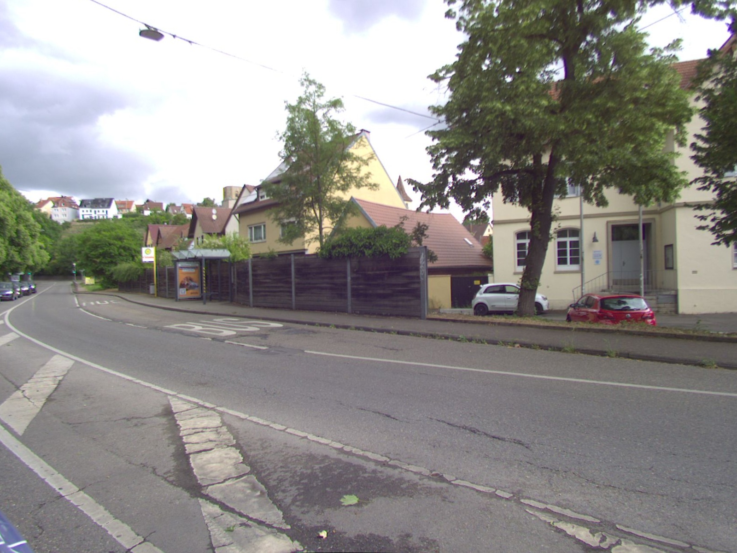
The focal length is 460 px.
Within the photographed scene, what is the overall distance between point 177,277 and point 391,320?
16.5 m

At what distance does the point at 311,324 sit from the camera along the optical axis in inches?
538

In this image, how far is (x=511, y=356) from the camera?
8400 millimetres

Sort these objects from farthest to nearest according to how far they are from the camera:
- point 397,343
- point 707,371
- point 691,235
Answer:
point 691,235 > point 397,343 > point 707,371

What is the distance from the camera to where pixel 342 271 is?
15.6 meters

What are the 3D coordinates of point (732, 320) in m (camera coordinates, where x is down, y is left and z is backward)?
(1.61, -13.70, -18.11)

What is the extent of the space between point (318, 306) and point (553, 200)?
8341 mm

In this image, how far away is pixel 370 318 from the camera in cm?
1422

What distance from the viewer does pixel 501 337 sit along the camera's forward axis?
9955mm

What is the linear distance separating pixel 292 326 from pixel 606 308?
931cm

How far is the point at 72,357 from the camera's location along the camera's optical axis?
29.4 ft

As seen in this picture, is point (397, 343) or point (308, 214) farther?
point (308, 214)

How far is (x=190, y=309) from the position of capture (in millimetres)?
19986

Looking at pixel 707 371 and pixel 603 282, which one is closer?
pixel 707 371

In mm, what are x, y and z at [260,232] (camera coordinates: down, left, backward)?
(-3550, 8897, -37404)

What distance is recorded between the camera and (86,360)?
8.57m

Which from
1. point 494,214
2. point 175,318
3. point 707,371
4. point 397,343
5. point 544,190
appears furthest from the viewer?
point 494,214

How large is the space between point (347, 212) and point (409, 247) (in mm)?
4502

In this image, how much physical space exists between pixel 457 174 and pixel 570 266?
11.9m

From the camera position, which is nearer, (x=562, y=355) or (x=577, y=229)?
(x=562, y=355)

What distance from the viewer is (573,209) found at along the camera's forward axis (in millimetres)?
23923

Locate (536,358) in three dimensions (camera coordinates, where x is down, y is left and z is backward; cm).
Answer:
(139, -292, -820)

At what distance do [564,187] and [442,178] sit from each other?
12.4 ft
